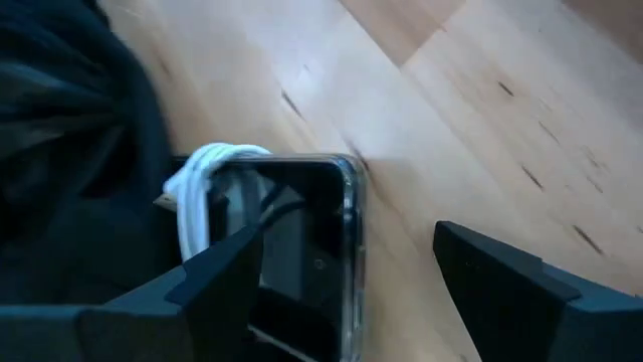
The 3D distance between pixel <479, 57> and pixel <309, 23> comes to 7.2 cm.
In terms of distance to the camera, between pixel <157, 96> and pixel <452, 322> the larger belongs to pixel <157, 96>.
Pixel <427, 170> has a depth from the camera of 11.1 cm.
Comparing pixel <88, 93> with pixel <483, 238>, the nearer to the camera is pixel <483, 238>.
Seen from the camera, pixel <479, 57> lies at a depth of 10.0 cm.
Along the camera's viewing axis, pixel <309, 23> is 13.7 cm out.
